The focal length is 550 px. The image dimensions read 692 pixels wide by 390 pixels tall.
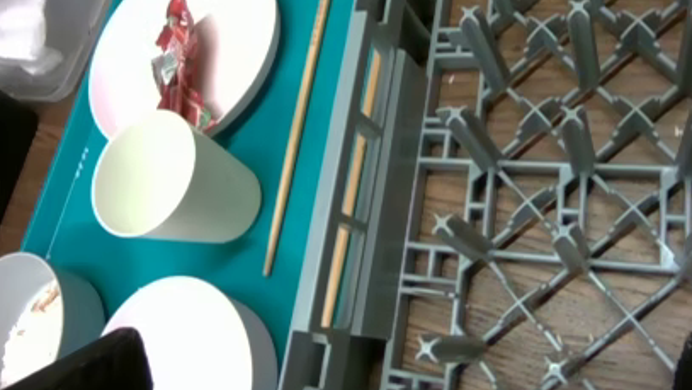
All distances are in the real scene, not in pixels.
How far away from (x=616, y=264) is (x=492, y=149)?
87 millimetres

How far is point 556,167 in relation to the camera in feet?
0.968

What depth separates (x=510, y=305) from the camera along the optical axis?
29.9 centimetres

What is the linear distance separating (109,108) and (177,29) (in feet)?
0.300

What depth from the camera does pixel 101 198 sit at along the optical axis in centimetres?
34.6

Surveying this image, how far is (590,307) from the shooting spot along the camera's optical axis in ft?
0.924

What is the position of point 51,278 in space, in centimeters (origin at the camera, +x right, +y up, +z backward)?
(-21.6, -6.1, -44.0)

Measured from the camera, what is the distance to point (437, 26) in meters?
0.352

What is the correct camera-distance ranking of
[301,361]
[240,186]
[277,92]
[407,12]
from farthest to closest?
[277,92] → [240,186] → [407,12] → [301,361]

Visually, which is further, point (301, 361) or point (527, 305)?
point (527, 305)

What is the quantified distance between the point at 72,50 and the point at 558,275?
468 millimetres

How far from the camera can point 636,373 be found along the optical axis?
10.41 inches

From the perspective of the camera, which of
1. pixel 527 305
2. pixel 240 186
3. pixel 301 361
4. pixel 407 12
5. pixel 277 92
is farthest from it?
pixel 277 92

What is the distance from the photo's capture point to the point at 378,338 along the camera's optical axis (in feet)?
0.991

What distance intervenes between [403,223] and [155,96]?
0.873 feet

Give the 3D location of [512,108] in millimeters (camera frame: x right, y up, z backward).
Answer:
(104, 54, -331)

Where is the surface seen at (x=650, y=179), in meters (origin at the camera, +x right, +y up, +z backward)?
(0.163, 0.008, -0.279)

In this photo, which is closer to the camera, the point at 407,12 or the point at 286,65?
the point at 407,12

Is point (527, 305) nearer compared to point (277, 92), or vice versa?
point (527, 305)

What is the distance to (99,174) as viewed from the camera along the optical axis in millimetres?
352

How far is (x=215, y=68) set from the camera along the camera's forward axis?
45.5 cm

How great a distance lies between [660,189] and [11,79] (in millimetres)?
559

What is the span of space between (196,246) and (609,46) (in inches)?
12.29
